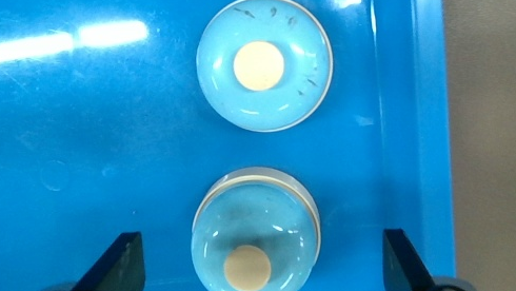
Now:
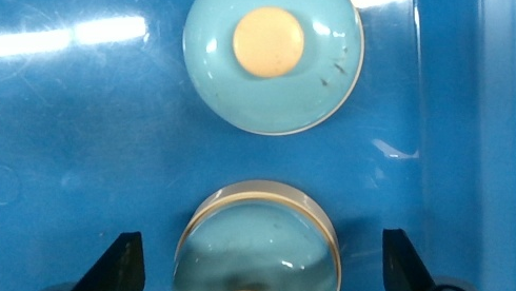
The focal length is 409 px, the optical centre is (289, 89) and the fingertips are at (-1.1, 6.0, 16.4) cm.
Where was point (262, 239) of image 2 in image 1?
[258, 209]
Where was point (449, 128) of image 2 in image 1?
[398, 118]
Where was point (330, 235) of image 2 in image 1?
[310, 205]
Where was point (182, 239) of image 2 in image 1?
[199, 211]
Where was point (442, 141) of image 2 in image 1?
[395, 128]
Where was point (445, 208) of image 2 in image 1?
[398, 178]
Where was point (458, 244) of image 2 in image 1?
[407, 204]
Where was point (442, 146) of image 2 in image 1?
[395, 131]
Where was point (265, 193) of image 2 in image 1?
[261, 176]
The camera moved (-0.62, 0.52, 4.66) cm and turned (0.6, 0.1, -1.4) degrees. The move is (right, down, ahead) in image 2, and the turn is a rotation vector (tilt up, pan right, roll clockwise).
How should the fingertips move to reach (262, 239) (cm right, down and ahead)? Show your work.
Same point in image 1: (258, 209)
Lens distortion: small
Corrected for the turn = (258, 209) rotated by (-0.6, -0.1, 1.4) degrees = (254, 213)
Parallax in y = 213 - 239 = -26 px
Pixels from centre = 213 - 89 = 124 px
Depth = (focal length × move down - pixels from centre × move ahead) / parallax = (409 × 0.52 - 124 × 4.66) / (-26) = (212.68 - 577.84) / (-26) = -365.16 / (-26) = 14.0 cm
Right of the camera = (x - centre x) × depth / focal length = (262 - 289) × 14.0 / 409 = -0.9 cm
Down from the camera = (y - centre y) × depth / focal length = (239 - 89) × 14.0 / 409 = 5.1 cm
Offset = (right, down, depth) - fingertips = (-0.9, 5.1, 14.0) - (-1.1, 6.0, 16.4) = (0.2, -0.9, -2.4) cm
Between the fingers? maybe
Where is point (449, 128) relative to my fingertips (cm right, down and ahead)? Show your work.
Same point in image 1: (398, 118)
Lens distortion: small
Corrected for the turn = (398, 118) rotated by (-0.6, -0.1, 1.4) degrees = (397, 125)
Parallax in x = 397 - 449 = -52 px
Pixels from centre = 397 - 289 = 108 px
Depth = (focal length × move right - pixels from centre × move ahead) / parallax = (409 × (-0.62) - 108 × 4.66) / (-52) = (-253.58 - 503.28) / (-52) = -756.86 / (-52) = 14.6 cm
Right of the camera = (x - centre x) × depth / focal length = (449 - 289) × 14.6 / 409 = 5.7 cm
Down from the camera = (y - centre y) × depth / focal length = (128 - 89) × 14.6 / 409 = 1.4 cm
Offset = (right, down, depth) - fingertips = (5.7, 1.4, 14.6) - (-1.1, 6.0, 16.4) = (6.8, -4.6, -1.8) cm
Between the fingers? no
